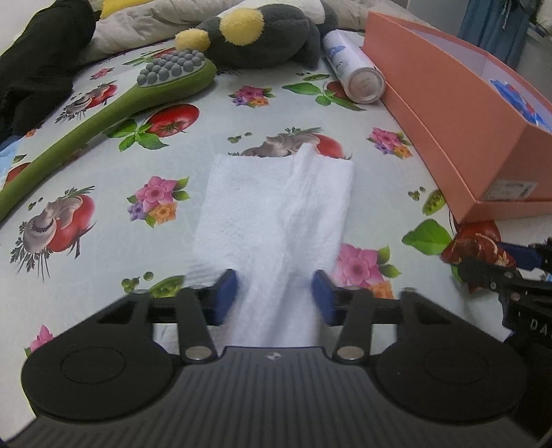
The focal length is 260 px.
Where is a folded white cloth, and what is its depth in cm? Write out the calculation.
Location: (276, 203)
Edges: (195, 230), (335, 260)
Size in pixels = sqrt((335 - 195)^2 + (260 - 230)^2) = 143 px
Real size: about 10.5 cm
Distance = focal length * real size / size in pixels = 260 * 10.5 / 143 = 19.1 cm
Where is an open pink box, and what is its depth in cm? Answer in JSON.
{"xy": [449, 103], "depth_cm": 19.0}
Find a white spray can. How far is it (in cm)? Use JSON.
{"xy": [355, 69], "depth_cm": 27.7}
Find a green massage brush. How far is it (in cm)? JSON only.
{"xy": [104, 114], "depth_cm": 24.7}
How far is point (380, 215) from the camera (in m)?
0.202
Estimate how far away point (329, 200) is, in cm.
20.6
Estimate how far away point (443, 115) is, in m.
0.203
